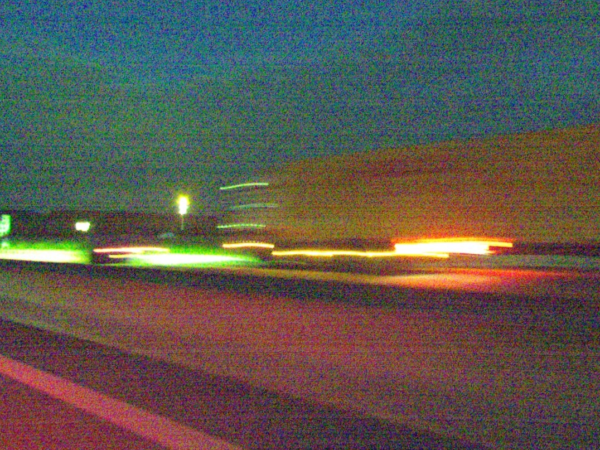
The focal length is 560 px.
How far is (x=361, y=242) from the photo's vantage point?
18.8 m

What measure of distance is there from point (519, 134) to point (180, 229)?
48052mm

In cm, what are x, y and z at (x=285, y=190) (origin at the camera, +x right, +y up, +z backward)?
(-53, 128, -2122)

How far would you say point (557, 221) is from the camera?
14.3 metres

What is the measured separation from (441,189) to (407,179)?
123 cm

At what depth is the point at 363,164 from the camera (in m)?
18.6

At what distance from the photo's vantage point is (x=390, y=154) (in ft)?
58.7

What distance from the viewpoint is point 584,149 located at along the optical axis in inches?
546

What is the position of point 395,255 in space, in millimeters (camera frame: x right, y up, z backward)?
(3149, -978, -18176)

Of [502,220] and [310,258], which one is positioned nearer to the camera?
[502,220]

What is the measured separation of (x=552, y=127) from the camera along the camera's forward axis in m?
14.3

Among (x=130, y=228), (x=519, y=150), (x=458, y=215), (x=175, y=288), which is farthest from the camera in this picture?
(x=130, y=228)

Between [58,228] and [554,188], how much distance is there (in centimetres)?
7288

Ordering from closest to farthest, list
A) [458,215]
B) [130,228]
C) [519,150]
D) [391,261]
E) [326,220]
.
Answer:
[519,150], [458,215], [391,261], [326,220], [130,228]

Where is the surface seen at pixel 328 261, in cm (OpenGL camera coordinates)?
(104, -128, -1994)

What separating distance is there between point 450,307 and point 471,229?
33.8 feet

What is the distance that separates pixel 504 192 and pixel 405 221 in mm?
3358

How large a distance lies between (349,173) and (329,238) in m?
2.35

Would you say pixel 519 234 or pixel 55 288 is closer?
pixel 55 288

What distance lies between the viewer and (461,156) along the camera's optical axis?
16212 millimetres

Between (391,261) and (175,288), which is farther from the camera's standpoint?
(391,261)

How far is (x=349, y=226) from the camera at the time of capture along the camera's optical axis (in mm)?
19058

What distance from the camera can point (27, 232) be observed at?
79.3 metres
